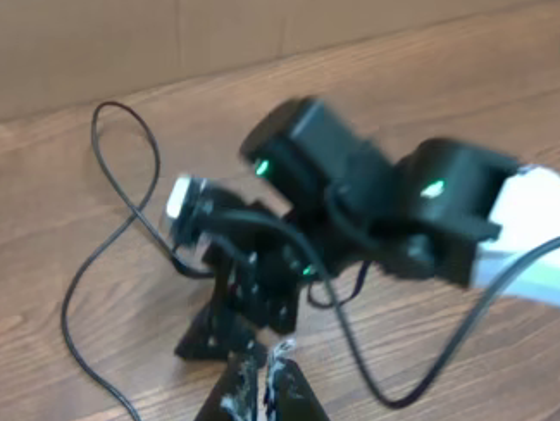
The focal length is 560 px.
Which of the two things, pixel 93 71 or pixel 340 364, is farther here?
pixel 93 71

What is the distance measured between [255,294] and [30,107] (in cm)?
44.2

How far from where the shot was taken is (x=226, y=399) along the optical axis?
0.077 meters

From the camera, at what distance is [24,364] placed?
0.560 metres

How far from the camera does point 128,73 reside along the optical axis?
2.317ft

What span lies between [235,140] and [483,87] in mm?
377

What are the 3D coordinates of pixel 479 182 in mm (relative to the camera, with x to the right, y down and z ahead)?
(116, -17, 327)

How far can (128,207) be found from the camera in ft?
2.151

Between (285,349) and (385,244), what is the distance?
27.8 centimetres

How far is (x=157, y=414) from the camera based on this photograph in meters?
0.552

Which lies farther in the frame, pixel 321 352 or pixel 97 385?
pixel 321 352

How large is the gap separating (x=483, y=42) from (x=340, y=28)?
0.778 ft

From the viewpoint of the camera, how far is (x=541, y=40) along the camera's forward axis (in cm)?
87.3

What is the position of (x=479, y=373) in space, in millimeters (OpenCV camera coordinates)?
(213, 173, 608)

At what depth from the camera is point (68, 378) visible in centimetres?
55.9

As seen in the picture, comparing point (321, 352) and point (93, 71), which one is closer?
point (321, 352)

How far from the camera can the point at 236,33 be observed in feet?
2.376

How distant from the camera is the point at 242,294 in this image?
1.367ft

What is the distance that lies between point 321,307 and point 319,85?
322 millimetres

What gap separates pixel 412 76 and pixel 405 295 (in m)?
0.337

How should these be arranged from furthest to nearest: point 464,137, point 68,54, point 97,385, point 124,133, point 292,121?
point 464,137
point 124,133
point 68,54
point 97,385
point 292,121

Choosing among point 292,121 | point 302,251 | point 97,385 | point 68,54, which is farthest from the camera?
point 68,54

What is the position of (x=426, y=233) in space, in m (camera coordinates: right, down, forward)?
(0.084, 0.013, 0.325)
